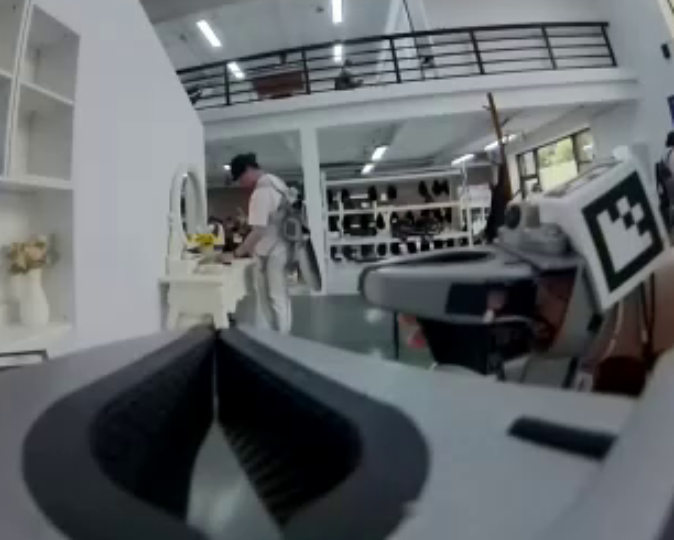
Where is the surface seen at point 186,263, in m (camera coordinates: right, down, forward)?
(-0.995, -0.007, 2.117)

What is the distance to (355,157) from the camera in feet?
19.861

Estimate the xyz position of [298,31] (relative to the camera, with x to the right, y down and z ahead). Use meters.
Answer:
(-0.484, -4.531, 5.371)

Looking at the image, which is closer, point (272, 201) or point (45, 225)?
point (45, 225)

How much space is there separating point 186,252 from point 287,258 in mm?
769

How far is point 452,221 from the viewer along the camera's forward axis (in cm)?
508.6

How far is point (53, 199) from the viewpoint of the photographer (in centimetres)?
88.3

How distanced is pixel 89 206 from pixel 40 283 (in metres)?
0.494

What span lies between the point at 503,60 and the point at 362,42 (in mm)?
2146

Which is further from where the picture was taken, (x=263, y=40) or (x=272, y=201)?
(x=263, y=40)

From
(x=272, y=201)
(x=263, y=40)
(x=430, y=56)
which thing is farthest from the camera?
(x=263, y=40)

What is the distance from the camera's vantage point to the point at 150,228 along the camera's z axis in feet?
6.024

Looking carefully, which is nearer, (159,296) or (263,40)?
(159,296)

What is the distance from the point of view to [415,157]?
6535mm

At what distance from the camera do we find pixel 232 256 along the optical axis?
2.548 metres

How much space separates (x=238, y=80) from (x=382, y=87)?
223.6 centimetres

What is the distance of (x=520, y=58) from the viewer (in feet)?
14.276

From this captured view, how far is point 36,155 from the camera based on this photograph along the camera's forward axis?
83.4cm

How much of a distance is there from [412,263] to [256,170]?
2.398m

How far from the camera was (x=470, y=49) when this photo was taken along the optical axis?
4.419 metres

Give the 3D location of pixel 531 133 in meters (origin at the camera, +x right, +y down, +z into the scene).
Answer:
(3.661, -2.178, 5.714)

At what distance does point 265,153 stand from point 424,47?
303.1 centimetres

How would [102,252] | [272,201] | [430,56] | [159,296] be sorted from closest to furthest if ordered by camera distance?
[102,252] → [159,296] → [272,201] → [430,56]
